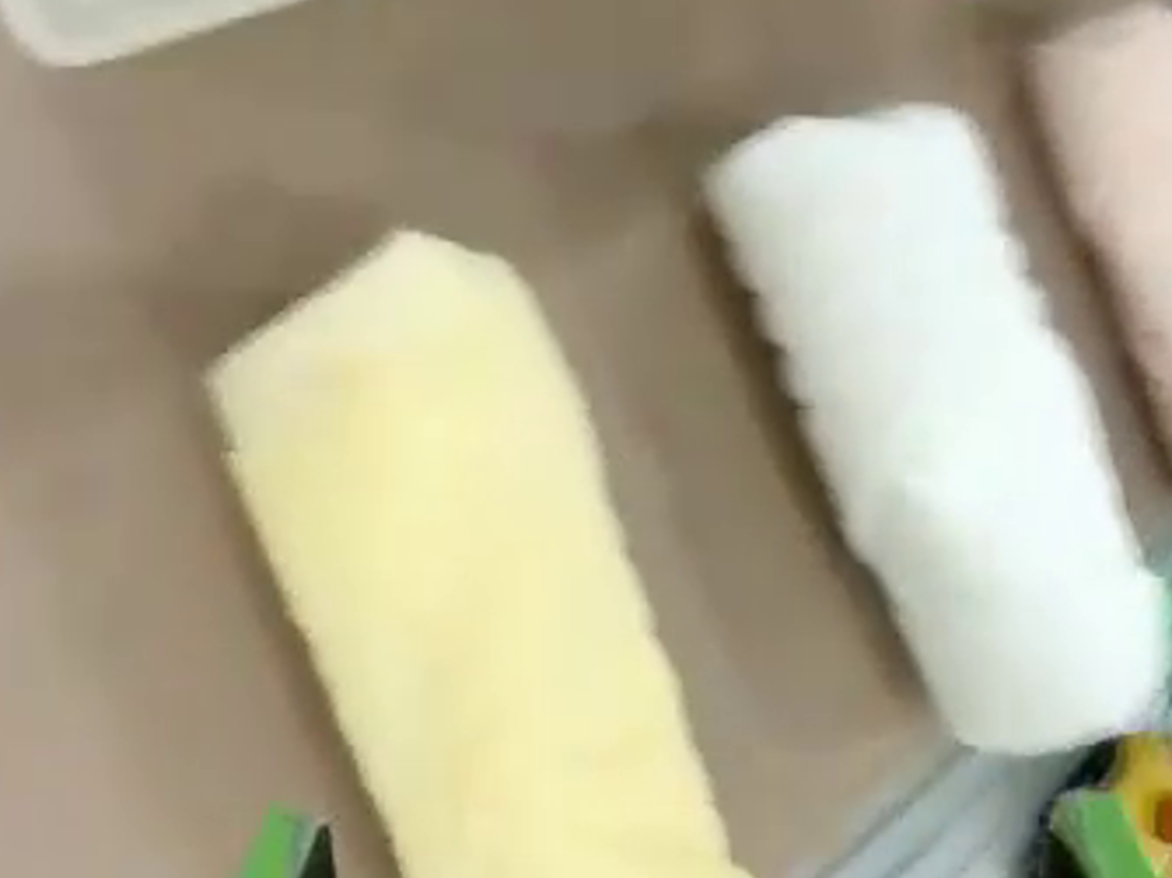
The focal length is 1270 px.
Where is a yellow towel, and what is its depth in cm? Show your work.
Pixel: (484, 641)
Edges: (352, 750), (656, 627)
Size in pixels = √((656 − 352)² + (750 − 627)²) = 328 px
True size ≈ 7.8 cm
Depth = focal length × true size ÷ size in pixels = 1270 × 7.8 ÷ 328 = 30.2 cm
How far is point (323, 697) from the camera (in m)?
0.315
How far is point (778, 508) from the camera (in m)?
0.407
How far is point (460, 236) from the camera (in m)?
0.343
